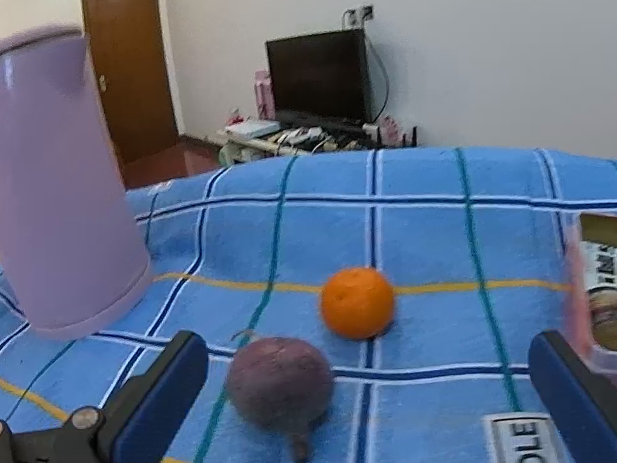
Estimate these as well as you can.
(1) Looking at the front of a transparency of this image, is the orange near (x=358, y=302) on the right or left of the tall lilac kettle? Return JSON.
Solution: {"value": "right"}
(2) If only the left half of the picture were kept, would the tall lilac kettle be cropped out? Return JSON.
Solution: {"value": "no"}
